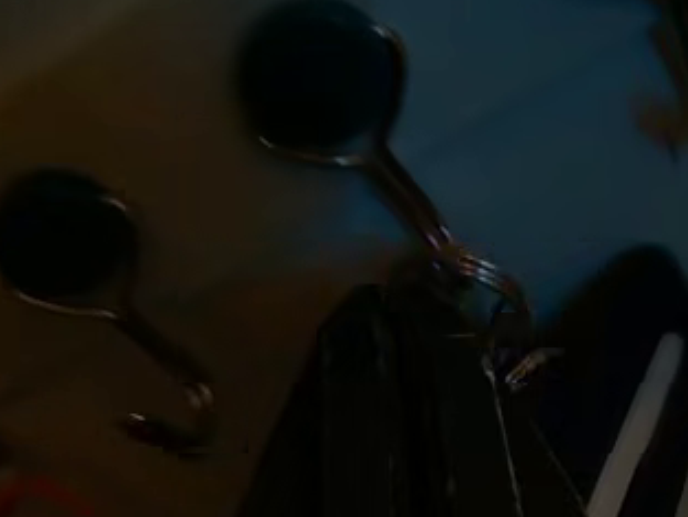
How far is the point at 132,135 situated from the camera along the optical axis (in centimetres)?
11.1

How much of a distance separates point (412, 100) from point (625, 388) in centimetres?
4.8

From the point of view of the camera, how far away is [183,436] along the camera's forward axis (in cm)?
14.1

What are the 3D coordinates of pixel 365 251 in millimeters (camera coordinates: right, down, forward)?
(3, -1, 124)

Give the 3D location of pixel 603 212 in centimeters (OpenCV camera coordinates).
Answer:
(3.6, -0.7, 12.6)

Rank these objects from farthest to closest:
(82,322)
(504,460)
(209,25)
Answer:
(82,322), (209,25), (504,460)

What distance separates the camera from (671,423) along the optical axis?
127mm

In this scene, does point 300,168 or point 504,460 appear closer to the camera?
point 504,460

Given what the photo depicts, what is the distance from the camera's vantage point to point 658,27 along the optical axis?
0.357ft

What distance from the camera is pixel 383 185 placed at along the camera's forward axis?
0.118 metres

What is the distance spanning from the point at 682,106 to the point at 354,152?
0.143 feet

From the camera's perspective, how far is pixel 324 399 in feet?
0.282

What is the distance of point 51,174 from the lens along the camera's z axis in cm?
11.3

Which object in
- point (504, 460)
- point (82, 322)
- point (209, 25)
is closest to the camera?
point (504, 460)

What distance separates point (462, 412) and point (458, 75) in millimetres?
46

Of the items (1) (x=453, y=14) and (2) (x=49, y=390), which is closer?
(1) (x=453, y=14)

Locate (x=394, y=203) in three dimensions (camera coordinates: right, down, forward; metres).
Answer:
(0.007, -0.007, 0.120)

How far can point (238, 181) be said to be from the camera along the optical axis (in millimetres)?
116

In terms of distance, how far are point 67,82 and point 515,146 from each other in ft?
0.190

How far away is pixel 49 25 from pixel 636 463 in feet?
0.304

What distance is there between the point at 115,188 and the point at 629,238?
0.238 feet

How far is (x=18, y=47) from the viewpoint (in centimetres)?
10.4

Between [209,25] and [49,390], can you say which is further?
[49,390]
